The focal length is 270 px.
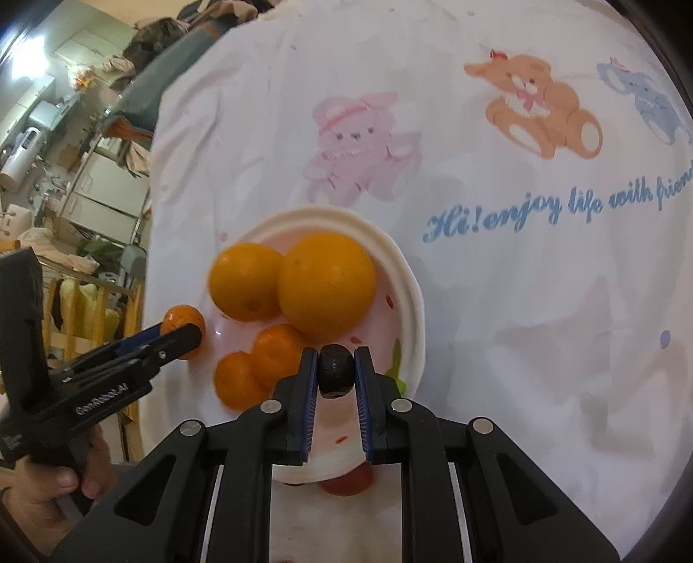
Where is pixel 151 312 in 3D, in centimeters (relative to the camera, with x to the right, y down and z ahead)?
(-21.1, 2.7, 25.2)

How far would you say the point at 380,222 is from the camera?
17.7 centimetres

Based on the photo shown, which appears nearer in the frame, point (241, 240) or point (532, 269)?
point (532, 269)

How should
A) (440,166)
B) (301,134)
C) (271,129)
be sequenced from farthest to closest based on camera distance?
(271,129) → (301,134) → (440,166)

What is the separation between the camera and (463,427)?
0.222 ft

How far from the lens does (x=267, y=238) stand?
0.210m

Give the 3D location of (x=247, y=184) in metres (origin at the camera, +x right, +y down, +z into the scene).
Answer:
(-0.093, -0.109, 0.254)

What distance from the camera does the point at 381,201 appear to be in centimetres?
18.0

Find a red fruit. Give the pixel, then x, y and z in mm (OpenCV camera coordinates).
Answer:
[350, 481], at (8, 115, 129)

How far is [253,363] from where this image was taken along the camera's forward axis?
0.171 metres

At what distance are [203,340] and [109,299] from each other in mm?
2144

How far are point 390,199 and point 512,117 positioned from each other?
0.400ft

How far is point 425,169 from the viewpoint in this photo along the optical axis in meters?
0.166

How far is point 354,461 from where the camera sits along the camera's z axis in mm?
126

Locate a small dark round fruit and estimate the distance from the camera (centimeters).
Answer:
(333, 376), 10.6 centimeters

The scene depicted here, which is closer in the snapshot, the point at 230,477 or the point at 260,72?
the point at 230,477

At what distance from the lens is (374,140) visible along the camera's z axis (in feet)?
0.645

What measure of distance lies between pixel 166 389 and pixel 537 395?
30.6 cm

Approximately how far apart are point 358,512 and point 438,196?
0.216m
